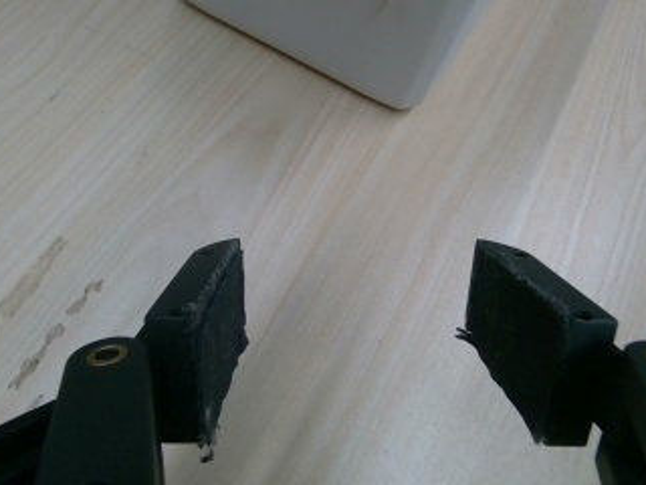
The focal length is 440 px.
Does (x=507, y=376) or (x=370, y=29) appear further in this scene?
(x=370, y=29)

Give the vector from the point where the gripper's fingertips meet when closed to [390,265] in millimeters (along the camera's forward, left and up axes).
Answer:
(92, -23, -3)

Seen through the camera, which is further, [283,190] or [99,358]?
[283,190]

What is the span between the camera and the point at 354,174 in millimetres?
220

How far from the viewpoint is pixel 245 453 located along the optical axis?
17.2 centimetres

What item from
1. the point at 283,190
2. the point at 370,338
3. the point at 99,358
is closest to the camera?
the point at 99,358

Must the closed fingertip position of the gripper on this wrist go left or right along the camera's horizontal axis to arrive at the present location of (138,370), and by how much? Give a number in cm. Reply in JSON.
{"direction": "left", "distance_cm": 3.5}

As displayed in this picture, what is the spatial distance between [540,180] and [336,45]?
0.414 ft

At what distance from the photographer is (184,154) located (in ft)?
0.706

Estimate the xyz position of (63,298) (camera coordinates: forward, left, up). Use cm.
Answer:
(18.5, 11.1, -2.4)

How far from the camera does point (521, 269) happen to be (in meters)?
0.086

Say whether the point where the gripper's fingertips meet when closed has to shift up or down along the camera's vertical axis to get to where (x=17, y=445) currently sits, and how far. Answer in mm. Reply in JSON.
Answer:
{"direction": "down", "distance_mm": 21}

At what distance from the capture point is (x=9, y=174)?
202mm

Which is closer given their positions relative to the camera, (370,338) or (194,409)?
(194,409)

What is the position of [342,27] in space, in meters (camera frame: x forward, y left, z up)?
(0.201, -0.009, 0.099)

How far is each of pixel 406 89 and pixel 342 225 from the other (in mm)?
74

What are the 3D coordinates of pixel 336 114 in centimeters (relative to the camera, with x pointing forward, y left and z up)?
(23.2, -0.7, 6.8)

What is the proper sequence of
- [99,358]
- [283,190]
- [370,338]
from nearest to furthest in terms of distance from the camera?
[99,358] < [370,338] < [283,190]

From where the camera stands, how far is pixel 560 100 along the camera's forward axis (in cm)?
25.2

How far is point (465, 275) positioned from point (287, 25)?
5.93 inches

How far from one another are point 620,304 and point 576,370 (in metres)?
0.172

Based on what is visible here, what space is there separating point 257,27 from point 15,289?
17.2 centimetres

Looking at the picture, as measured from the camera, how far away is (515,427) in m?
0.185

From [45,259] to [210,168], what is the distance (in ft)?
0.274

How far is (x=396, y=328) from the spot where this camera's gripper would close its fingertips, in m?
0.090

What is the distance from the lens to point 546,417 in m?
0.075

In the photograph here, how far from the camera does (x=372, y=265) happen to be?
20.4cm
